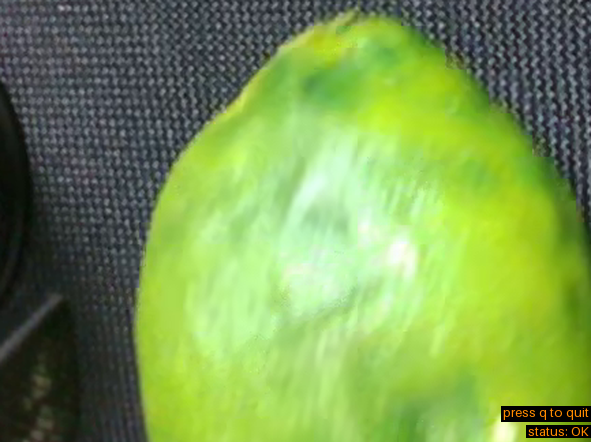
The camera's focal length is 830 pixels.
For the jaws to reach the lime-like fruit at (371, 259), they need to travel 0.002 m left, 0.027 m up and 0.021 m back.
